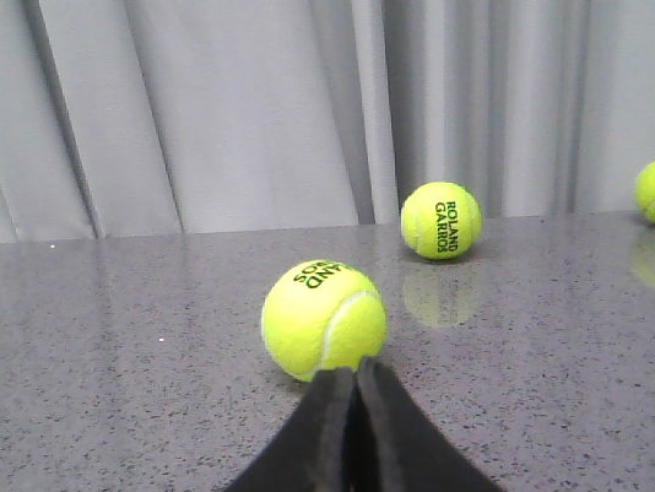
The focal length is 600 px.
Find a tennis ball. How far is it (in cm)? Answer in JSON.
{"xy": [323, 312], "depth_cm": 30.1}
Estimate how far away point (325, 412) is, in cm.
9.7
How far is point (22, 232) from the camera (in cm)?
66.9
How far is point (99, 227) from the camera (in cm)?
66.8
